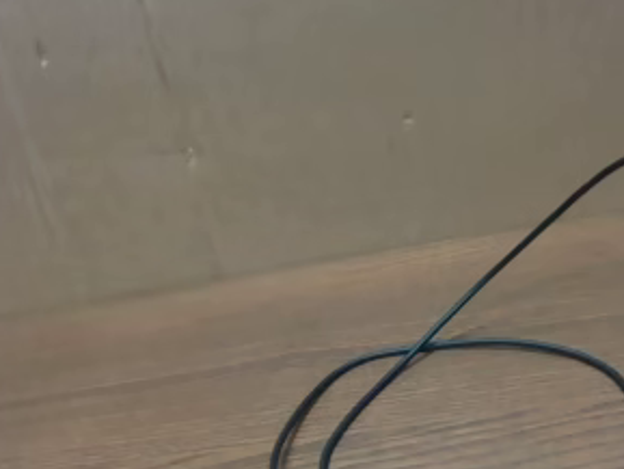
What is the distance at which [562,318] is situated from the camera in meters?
0.472

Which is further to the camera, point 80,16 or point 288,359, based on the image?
point 80,16

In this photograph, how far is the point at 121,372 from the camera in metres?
0.542

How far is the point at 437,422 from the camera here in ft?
1.313

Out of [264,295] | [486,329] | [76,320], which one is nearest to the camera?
[486,329]

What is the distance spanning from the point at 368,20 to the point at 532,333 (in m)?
0.281

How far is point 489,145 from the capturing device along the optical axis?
60.0 cm

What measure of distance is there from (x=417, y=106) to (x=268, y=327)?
22.2 centimetres

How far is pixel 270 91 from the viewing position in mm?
601

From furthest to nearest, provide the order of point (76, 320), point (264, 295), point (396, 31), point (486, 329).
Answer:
point (76, 320)
point (264, 295)
point (396, 31)
point (486, 329)

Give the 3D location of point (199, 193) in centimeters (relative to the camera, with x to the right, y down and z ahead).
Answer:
(-10.0, -3.6, 64.0)

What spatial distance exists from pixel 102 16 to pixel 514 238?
39.2 cm

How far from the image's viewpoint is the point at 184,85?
0.605 m

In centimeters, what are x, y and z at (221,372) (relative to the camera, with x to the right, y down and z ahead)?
(-6.5, 10.1, 50.8)

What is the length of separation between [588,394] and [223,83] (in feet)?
1.255

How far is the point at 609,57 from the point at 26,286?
568 mm

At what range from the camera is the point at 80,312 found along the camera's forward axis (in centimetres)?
67.0

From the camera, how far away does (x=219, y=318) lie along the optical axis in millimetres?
592

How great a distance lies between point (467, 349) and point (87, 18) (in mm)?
405

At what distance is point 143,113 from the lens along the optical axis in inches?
24.35

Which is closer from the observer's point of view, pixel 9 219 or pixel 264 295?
pixel 264 295

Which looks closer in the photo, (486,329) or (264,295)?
(486,329)

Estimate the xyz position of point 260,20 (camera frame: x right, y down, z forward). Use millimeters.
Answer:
(-41, -172, 580)
